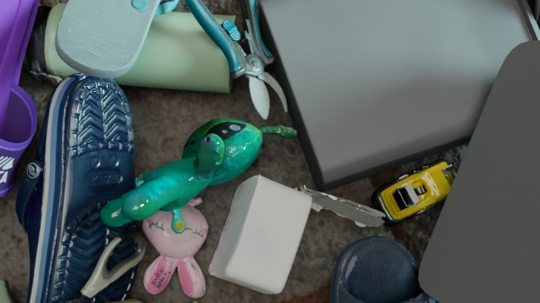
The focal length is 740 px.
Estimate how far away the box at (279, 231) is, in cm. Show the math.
Edge pixels: (245, 180), (382, 225)
Real size parallel to the image plane ≈ 13.2 cm
Size in the image = √((382 - 245)² + (225 - 180)²) = 144 px
Depth = focal length · real size / size in the image = 740 · 13.2 / 144 = 67.8 cm
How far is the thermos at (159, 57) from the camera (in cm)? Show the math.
Edge pixels: (28, 49), (226, 61)
Real size parallel to the image plane ≈ 19.5 cm
Size in the image = √((226 - 28)² + (61 - 49)²) = 198 px
Depth = focal length · real size / size in the image = 740 · 19.5 / 198 = 72.9 cm
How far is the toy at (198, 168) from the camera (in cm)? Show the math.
Edge pixels: (101, 217), (296, 133)
Real size parallel to the image plane ≈ 19.0 cm
Size in the image = √((296 - 101)² + (217 - 133)²) = 212 px
Depth = focal length · real size / size in the image = 740 · 19.0 / 212 = 66.3 cm
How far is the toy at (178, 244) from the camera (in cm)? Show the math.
Edge pixels: (194, 198), (196, 298)
Real size parallel to the image plane ≈ 9.6 cm
Size in the image = √((196 - 194)² + (298 - 198)²) = 100 px
Depth = focal length · real size / size in the image = 740 · 9.6 / 100 = 71.0 cm
